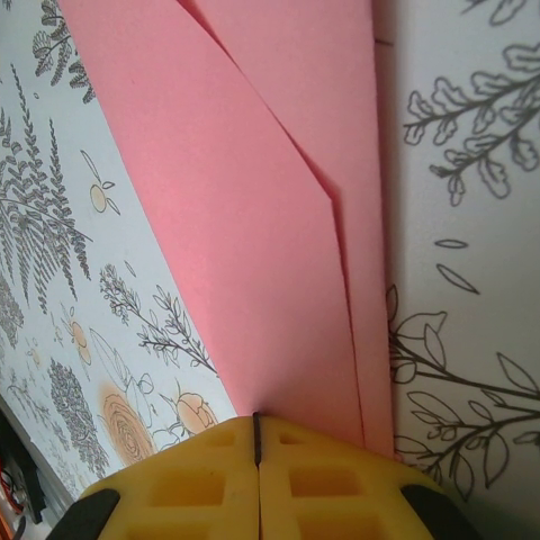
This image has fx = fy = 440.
Prompt: gripper axis vs the paper plane at (251,203): inside 30 millimetres? Reply YES or NO.
Response: NO

